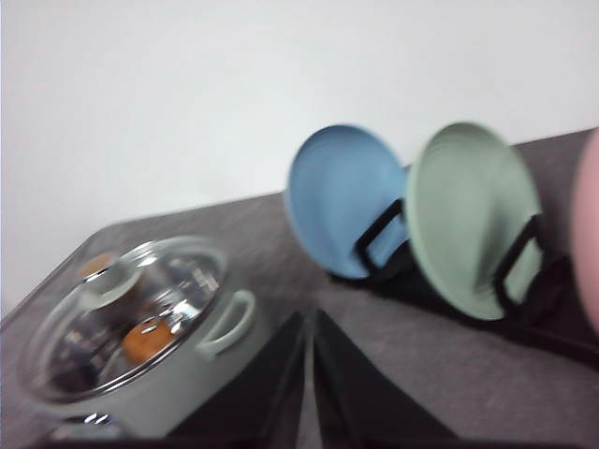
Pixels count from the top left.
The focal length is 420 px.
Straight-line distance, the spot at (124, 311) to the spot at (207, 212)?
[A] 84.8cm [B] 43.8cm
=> [B]
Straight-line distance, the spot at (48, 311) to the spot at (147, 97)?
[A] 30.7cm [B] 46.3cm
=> [B]
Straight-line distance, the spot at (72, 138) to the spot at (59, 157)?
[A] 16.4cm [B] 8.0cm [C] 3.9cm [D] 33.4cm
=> [B]
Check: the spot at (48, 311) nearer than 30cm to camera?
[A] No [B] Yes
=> [A]
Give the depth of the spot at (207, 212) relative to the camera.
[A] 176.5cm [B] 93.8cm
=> [B]
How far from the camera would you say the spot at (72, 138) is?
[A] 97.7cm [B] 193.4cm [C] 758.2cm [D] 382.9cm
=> [A]
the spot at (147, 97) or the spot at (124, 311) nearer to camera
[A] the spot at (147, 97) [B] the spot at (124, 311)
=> [B]
